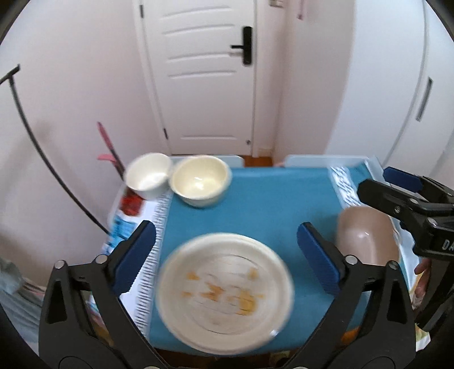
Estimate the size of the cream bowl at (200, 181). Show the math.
Actual size ~ 12.0 cm
Opposite edges: (181, 200), (217, 157)
Size in the image = sqrt((217 - 181)**2 + (200 - 157)**2) = 56 px
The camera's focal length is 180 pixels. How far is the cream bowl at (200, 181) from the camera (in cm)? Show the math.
Distance from the camera = focal length * actual size / size in the image = 180 * 12.0 / 56 = 38.6 cm
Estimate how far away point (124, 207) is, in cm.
35.4
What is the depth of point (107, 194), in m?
0.826
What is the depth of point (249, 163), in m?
1.541
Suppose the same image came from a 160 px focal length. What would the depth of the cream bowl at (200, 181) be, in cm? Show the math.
Distance from the camera = focal length * actual size / size in the image = 160 * 12.0 / 56 = 34.3 cm
